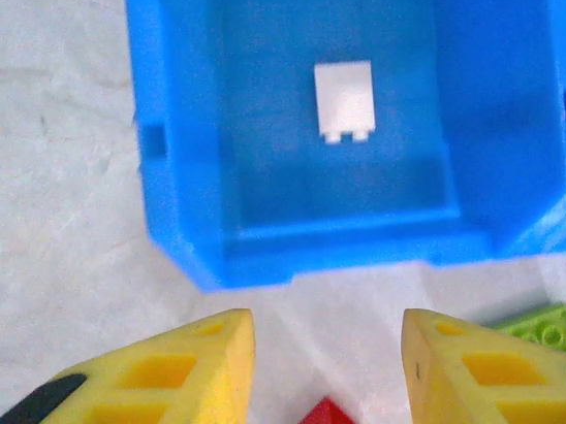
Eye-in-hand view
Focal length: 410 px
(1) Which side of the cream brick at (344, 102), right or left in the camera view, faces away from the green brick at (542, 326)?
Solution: left
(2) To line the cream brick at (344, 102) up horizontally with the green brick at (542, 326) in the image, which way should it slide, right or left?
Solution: right
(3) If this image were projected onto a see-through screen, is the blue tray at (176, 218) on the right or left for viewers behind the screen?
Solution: right
